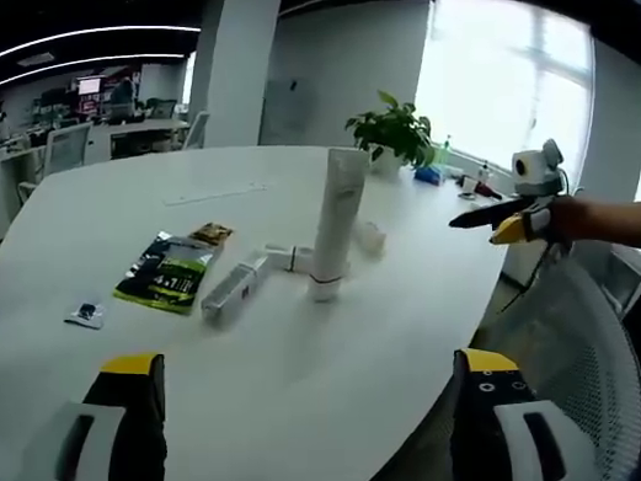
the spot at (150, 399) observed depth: 0.06 metres
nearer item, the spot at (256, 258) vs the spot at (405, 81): the spot at (256, 258)
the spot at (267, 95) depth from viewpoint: 3.53 metres
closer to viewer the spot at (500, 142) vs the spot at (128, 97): the spot at (500, 142)
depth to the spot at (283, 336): 0.27 metres
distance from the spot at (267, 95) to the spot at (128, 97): 2.43 metres
